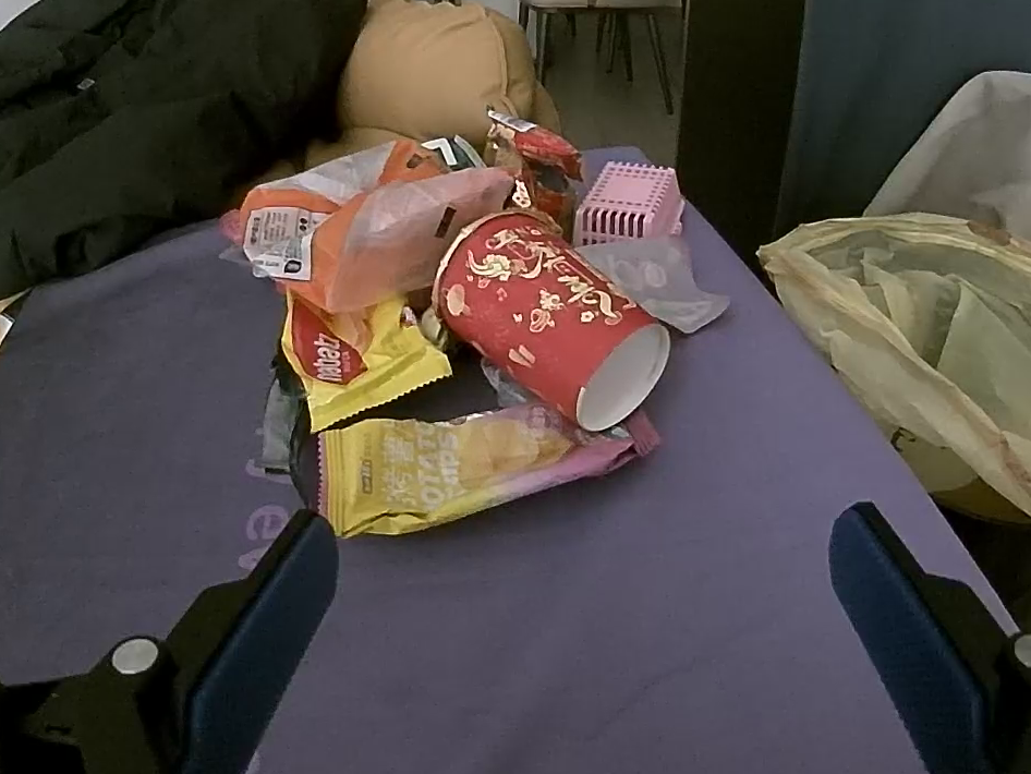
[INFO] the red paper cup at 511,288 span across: 53 mm
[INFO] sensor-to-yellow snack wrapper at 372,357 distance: 291 mm
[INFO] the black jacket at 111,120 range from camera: 468 mm
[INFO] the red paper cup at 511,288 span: 101 mm
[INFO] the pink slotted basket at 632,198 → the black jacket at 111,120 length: 470 mm
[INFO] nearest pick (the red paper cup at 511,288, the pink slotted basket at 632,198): The red paper cup
